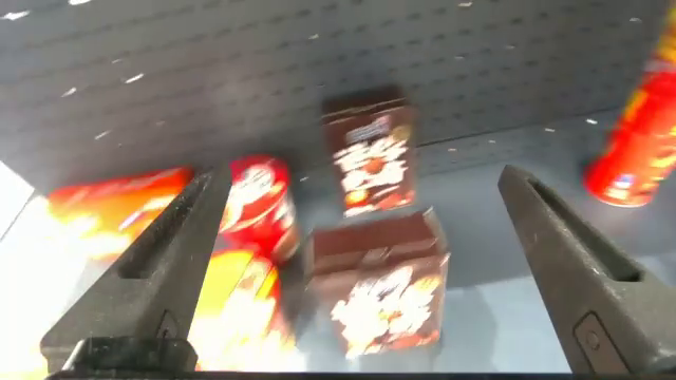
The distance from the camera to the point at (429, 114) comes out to 41 cm.
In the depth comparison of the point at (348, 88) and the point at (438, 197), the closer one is the point at (348, 88).
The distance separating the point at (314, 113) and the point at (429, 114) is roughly 14 cm.
